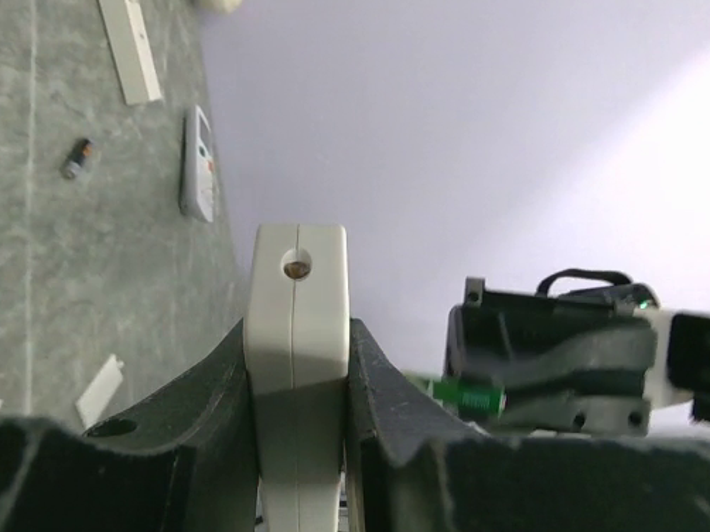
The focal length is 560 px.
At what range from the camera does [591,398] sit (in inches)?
10.60

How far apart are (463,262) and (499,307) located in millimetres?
551

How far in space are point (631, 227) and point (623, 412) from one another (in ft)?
2.121

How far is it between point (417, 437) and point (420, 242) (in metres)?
0.761

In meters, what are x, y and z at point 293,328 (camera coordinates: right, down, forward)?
(-0.011, 0.011, 0.100)

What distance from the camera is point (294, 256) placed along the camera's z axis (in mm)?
115

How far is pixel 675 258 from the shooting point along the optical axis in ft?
2.820

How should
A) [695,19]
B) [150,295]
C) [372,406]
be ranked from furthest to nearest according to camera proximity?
[695,19] → [150,295] → [372,406]

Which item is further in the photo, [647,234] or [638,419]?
[647,234]

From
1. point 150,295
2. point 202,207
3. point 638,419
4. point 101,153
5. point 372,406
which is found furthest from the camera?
point 202,207

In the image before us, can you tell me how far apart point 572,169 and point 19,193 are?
28.49 inches

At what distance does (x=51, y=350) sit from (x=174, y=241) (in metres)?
0.242

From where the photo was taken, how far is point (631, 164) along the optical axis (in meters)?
0.819

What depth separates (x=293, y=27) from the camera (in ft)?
2.486

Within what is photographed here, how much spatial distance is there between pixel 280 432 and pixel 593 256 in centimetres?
83.2

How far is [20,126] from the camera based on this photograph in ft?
1.066

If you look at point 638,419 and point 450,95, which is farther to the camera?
point 450,95

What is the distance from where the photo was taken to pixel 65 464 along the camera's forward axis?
39 millimetres

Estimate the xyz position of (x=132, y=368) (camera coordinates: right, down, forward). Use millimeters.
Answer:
(-179, 82, 435)

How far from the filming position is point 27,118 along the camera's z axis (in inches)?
13.07

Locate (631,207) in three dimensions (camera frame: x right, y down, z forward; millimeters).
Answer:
(410, -87, 836)

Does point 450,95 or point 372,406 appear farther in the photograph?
point 450,95

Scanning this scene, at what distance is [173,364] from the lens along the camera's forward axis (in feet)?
1.713
